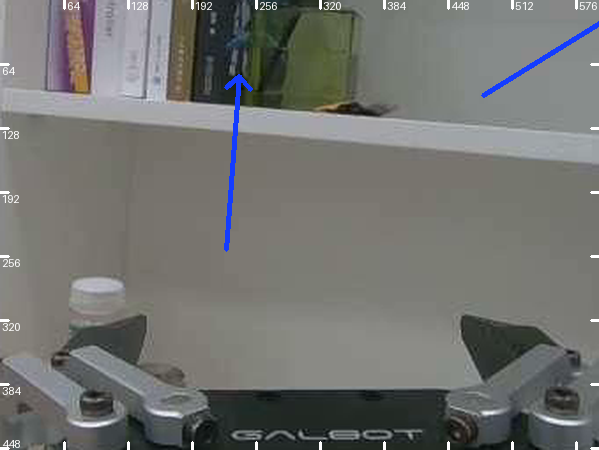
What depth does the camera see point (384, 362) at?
It's roughly 728 mm from the lens.
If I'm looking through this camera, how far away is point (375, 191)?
Point (375, 191) sits about 706 mm away.
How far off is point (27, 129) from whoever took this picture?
The camera is 556 mm from point (27, 129).
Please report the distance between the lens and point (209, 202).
Approximately 744 mm.
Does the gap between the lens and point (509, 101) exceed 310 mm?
Yes.
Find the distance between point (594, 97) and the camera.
Estimated at 650 mm.
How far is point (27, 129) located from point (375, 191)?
It's about 337 mm.
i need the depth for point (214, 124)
Roughly 485 mm from the viewpoint.
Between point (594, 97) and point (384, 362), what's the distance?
329 mm
